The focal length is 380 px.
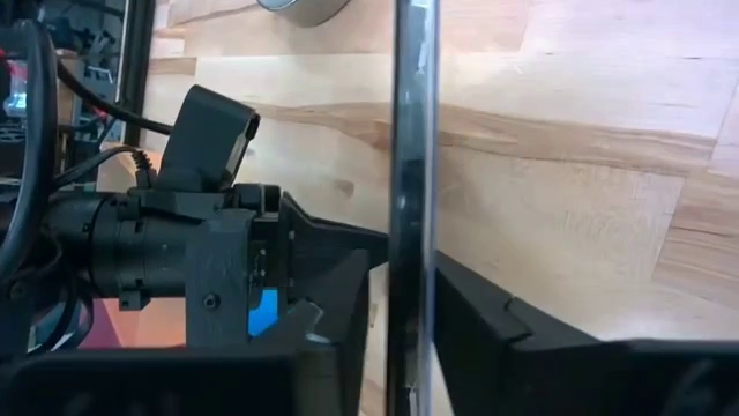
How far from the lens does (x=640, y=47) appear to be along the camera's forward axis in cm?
14.8

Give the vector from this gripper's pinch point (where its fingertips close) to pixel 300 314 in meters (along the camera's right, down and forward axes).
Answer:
(-0.022, 0.001, -0.042)

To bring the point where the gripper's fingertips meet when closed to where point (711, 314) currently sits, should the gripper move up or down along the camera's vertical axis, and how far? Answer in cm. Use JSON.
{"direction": "down", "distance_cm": 2.0}

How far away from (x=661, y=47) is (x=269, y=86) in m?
0.287

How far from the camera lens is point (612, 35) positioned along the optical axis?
0.155 metres

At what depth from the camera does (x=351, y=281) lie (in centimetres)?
8.2

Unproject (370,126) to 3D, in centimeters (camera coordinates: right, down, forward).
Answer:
(0.2, -5.3, 25.2)

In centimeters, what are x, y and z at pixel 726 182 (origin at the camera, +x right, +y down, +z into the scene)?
(12.6, -0.8, 13.0)

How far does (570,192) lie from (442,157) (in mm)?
70

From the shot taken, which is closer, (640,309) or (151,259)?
(640,309)

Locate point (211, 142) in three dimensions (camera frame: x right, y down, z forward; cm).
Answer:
(-8.0, -3.3, 19.2)

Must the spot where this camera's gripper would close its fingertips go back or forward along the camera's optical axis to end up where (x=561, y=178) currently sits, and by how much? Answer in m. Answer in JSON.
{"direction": "forward", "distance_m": 0.058}

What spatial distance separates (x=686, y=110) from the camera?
0.451ft

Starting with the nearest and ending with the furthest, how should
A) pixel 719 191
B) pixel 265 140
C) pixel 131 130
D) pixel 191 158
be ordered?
pixel 719 191 < pixel 191 158 < pixel 265 140 < pixel 131 130

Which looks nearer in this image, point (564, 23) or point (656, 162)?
point (656, 162)

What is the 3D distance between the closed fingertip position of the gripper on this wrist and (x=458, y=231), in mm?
102

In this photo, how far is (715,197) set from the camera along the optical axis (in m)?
0.131

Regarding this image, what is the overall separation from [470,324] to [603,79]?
0.140 m

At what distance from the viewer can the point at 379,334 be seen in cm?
24.0

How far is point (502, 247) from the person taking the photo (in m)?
0.185

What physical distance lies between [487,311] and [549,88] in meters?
0.141

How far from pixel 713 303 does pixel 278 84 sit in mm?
315

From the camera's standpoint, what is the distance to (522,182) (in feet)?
0.590

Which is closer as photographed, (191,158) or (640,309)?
(640,309)

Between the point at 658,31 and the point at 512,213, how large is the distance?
0.091 metres

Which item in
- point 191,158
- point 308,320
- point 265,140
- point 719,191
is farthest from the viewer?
point 265,140

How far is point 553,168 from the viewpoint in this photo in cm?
17.0
